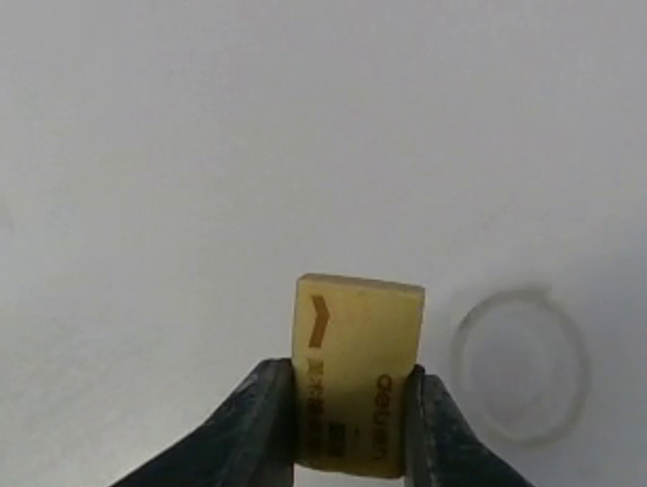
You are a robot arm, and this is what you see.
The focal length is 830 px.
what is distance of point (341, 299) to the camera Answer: Estimated at 14.1 centimeters.
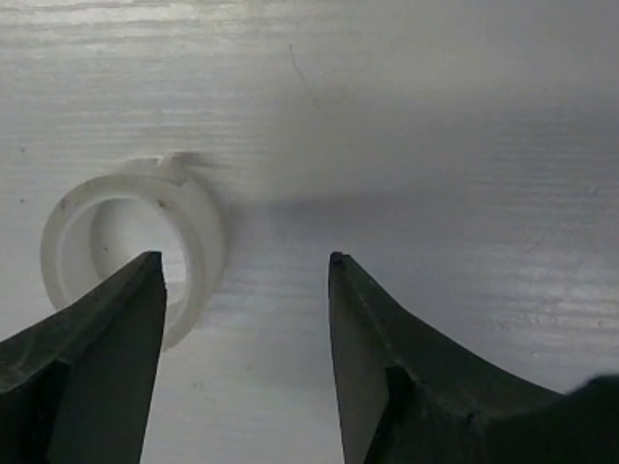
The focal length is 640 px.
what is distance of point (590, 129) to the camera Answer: Estimated at 16.3 centimeters.
